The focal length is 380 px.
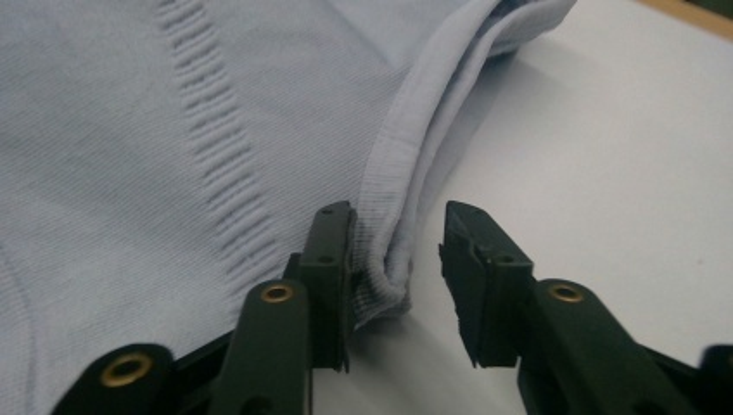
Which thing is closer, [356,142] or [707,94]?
[356,142]

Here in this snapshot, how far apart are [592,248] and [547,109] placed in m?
0.081

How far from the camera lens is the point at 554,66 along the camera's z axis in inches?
8.43

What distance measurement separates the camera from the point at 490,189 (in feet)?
0.510

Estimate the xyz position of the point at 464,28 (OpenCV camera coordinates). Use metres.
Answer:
(0.035, -0.064, 0.134)

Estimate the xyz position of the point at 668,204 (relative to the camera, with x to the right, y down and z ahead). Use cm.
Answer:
(12.9, -0.1, 15.9)

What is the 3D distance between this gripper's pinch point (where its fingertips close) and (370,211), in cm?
1.7

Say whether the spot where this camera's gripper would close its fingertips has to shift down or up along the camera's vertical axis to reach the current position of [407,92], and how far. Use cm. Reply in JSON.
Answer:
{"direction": "up", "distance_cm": 4.3}

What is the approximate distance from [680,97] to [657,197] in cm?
8.8

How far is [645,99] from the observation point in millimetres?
203

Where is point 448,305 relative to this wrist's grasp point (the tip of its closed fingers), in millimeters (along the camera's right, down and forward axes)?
(19, 26, 12)

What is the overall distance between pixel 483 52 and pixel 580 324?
11.5 cm

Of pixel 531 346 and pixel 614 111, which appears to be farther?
pixel 614 111

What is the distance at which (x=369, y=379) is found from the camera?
4.27 inches

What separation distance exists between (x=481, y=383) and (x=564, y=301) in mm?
57

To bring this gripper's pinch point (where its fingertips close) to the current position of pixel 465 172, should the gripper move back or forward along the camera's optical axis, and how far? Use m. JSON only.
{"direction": "forward", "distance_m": 0.048}

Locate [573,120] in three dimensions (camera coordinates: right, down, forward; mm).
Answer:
(104, -44, 187)

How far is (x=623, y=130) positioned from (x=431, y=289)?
13.8 cm

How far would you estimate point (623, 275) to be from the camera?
137 mm

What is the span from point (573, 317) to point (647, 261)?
10.8cm

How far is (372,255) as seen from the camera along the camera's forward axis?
0.304ft

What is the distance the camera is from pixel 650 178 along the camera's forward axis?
167 mm

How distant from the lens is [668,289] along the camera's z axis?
0.443 ft

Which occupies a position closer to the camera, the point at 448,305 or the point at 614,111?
the point at 448,305

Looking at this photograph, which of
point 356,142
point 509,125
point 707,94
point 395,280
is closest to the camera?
point 395,280

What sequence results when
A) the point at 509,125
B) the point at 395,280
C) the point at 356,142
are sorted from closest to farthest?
the point at 395,280 → the point at 356,142 → the point at 509,125

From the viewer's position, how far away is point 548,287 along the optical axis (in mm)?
70
